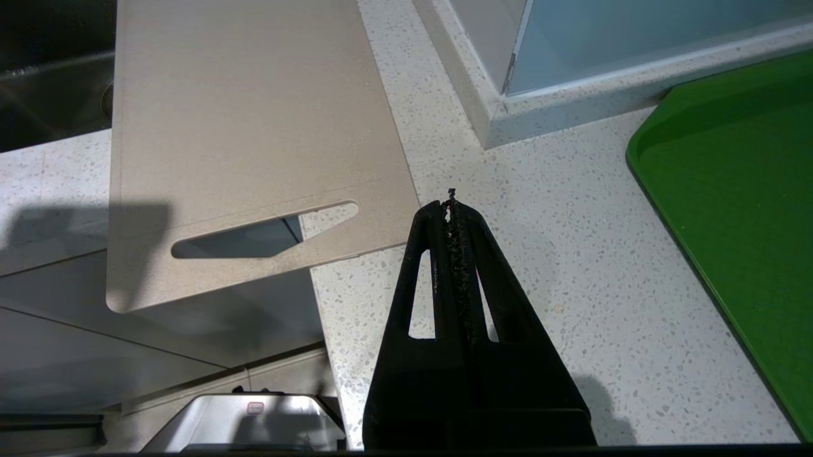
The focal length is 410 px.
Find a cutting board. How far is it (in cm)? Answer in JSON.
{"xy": [255, 135], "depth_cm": 35.7}
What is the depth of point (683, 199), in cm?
33.4
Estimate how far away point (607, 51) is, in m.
0.318
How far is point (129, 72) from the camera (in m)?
0.389
